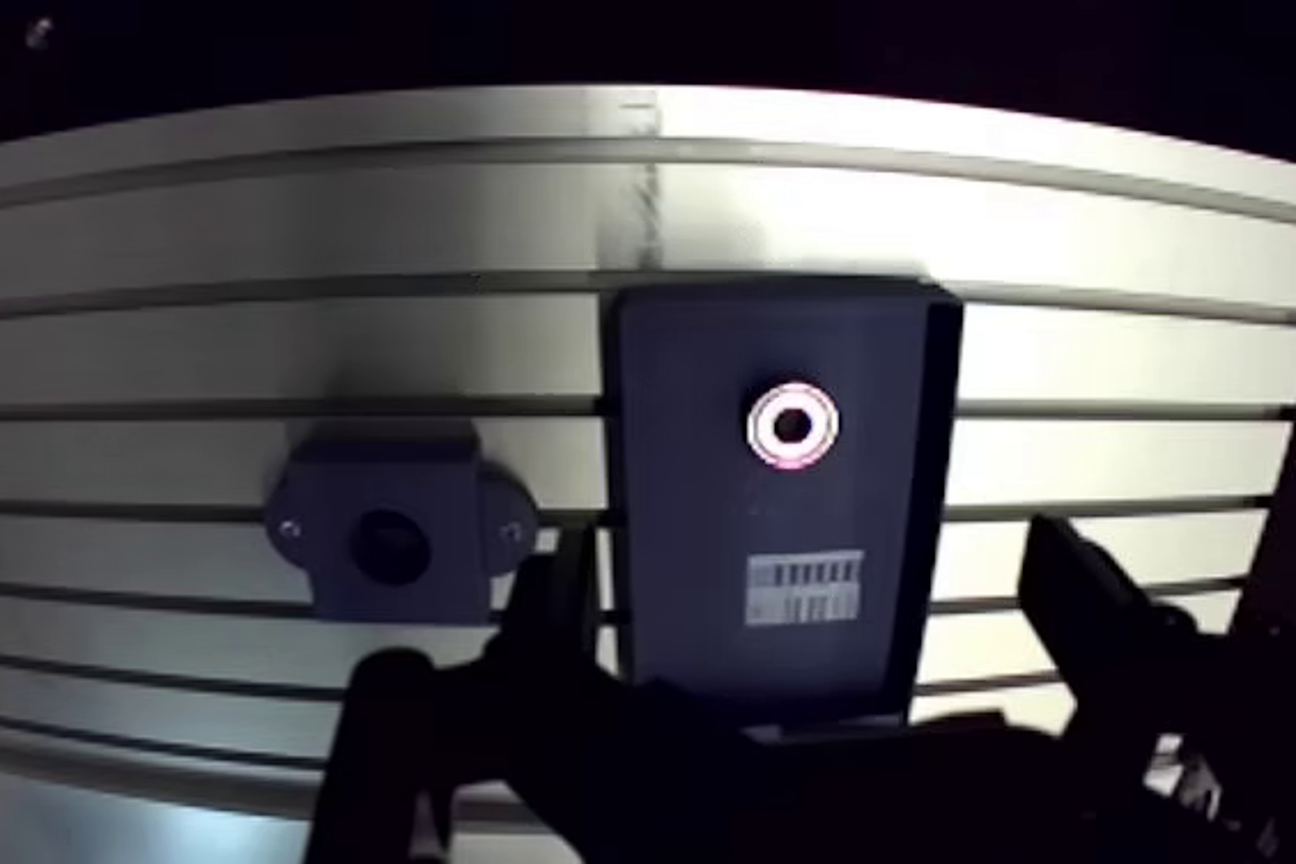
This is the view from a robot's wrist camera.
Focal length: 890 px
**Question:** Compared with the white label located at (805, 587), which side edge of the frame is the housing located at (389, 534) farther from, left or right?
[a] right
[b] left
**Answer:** a

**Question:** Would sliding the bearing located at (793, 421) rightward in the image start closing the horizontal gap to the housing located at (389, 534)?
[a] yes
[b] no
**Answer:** b

